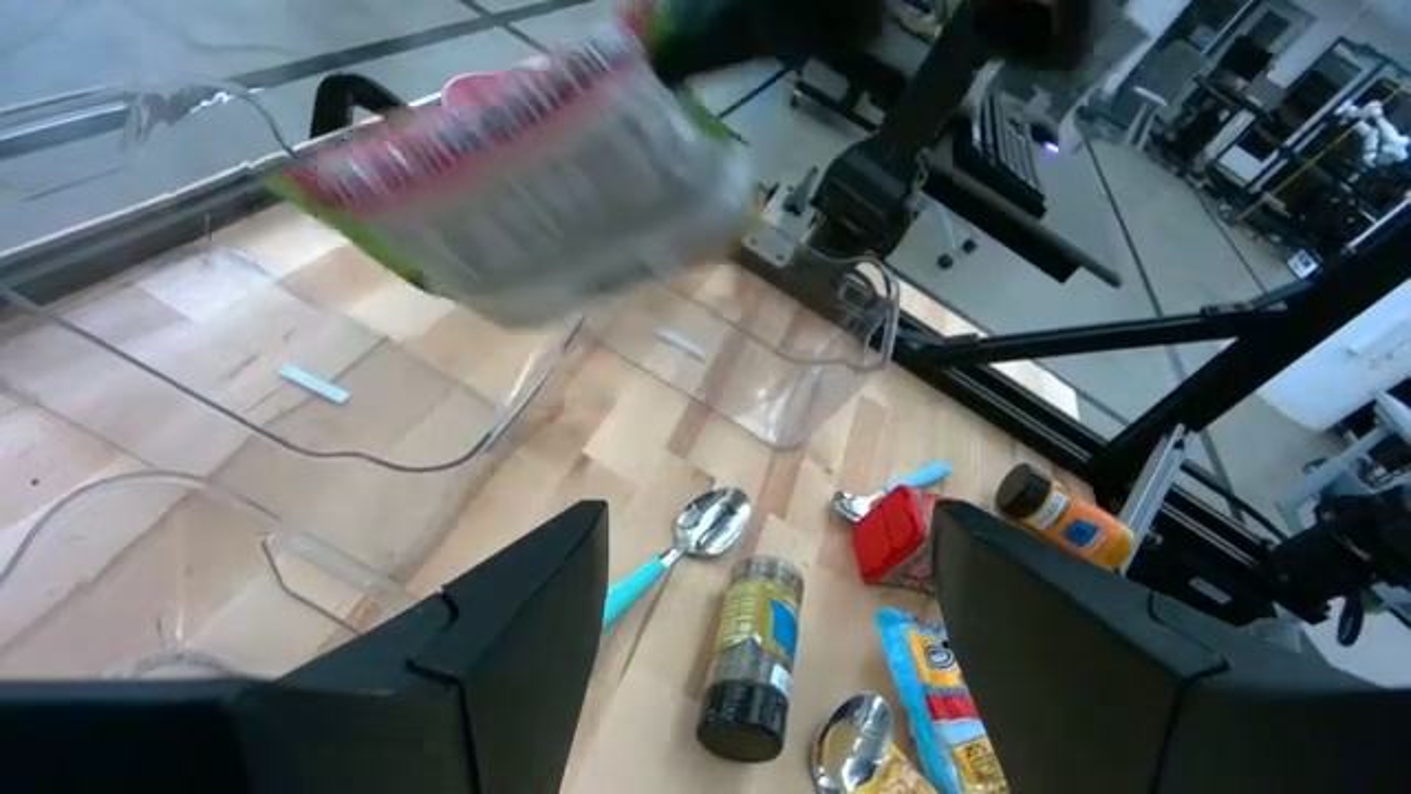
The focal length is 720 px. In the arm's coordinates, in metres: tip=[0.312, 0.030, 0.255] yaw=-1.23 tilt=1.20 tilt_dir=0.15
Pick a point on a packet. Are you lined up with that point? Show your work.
Packet: at (519, 188)
Where the gripper would land if it went straight down: below the picture
Error right in the picture ≈ -0.056 m
Error up in the picture ≈ 0.143 m
Picture right, in the arm's axes = (cos(yaw), sin(yaw)) = (cos(-1.23), sin(-1.23)) = (0.334, -0.942)
Picture up, in the arm's axes = (-sin(yaw), cos(yaw)) = (0.942, 0.334)
Move = error right × picture right + error up × picture up = -0.056 × (0.334, -0.942) + 0.143 × (0.942, 0.334) = (0.116, 0.101) m
New position = tip + move = (0.312, 0.030) + (0.116, 0.101) = (0.428, 0.131) m
Distance to move = √(0.116² + 0.101²) = 0.154 m
Lined up (within 0.02 m)? 0.154 ≥ 0.02, so no
